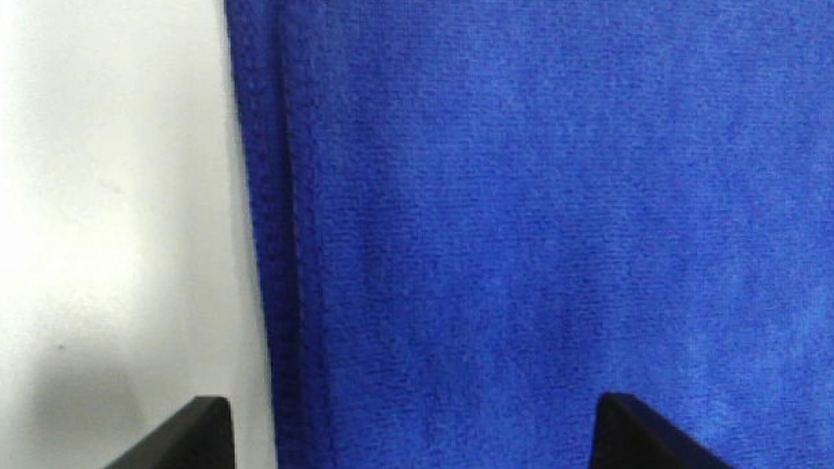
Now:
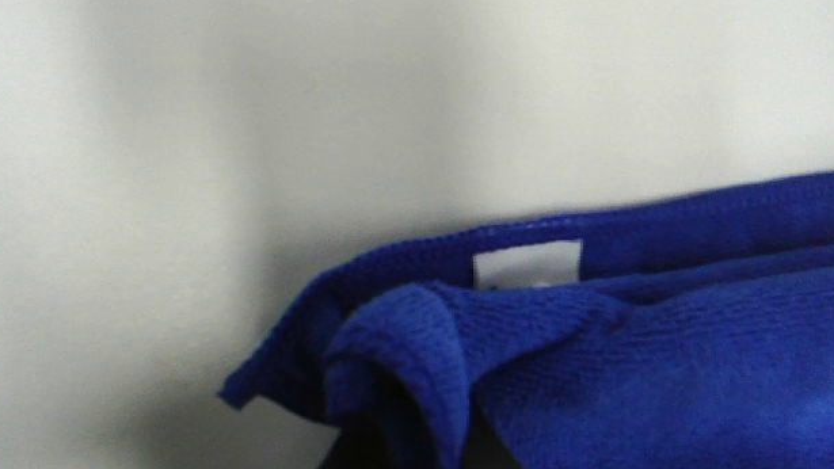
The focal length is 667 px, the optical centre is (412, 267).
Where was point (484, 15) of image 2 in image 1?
out of view
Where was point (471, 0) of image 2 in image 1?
out of view
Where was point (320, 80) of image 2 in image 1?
out of view
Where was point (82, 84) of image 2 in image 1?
out of view
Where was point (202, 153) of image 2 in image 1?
out of view
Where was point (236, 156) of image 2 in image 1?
out of view
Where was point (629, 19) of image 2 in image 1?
out of view
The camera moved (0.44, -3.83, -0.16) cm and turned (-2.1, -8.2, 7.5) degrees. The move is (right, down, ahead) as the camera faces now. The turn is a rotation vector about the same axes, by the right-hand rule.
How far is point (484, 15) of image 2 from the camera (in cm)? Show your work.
Match in image 1: out of view, so can't triangulate
Estimated depth ≈ 14.0 cm
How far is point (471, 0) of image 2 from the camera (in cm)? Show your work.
Match in image 1: out of view, so can't triangulate
Estimated depth ≈ 13.9 cm
